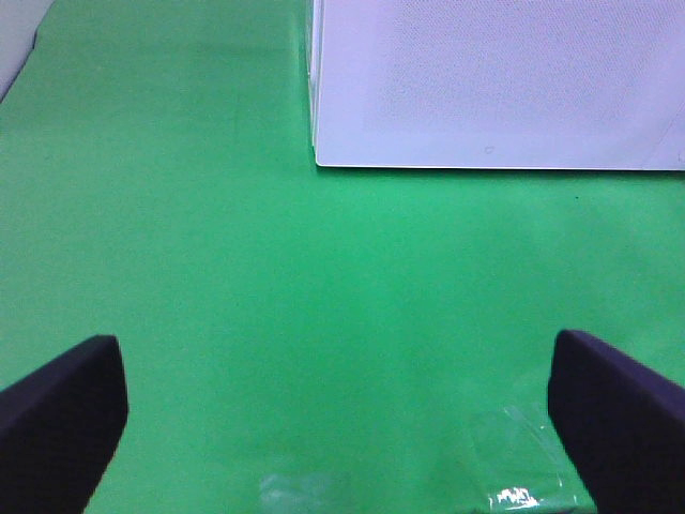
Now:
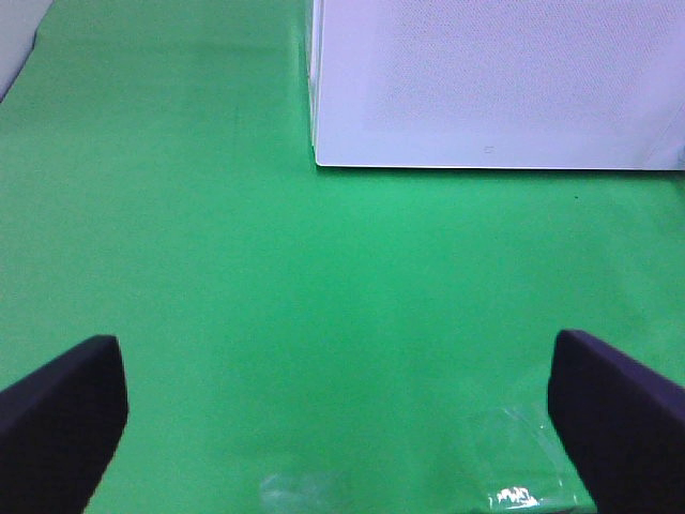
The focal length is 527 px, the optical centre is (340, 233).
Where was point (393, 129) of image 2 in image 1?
[393, 129]
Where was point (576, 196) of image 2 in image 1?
[576, 196]
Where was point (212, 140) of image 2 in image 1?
[212, 140]
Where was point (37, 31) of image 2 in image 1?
[38, 31]
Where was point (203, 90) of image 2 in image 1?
[203, 90]
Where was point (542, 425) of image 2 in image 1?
[542, 426]
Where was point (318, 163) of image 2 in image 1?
[318, 163]
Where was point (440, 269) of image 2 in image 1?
[440, 269]
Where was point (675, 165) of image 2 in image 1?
[676, 165]
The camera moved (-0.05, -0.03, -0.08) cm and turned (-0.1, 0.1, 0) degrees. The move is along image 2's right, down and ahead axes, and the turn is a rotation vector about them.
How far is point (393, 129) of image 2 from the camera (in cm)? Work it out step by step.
Match in image 1: (393, 129)
Lens distortion: small
Without the rotation = (393, 129) rotated by (0.1, -0.1, 0) degrees = (392, 128)
Disparity in x = 392 - 393 = -1 px, too small to triangulate
Depth ≈ 53.0 cm
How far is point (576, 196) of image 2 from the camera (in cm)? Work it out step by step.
Match in image 1: (576, 196)
Lens distortion: small
Without the rotation = (576, 196) rotated by (0.1, -0.1, 0) degrees = (575, 195)
Disparity in x = 575 - 576 = -1 px, too small to triangulate
Depth ≈ 56.1 cm
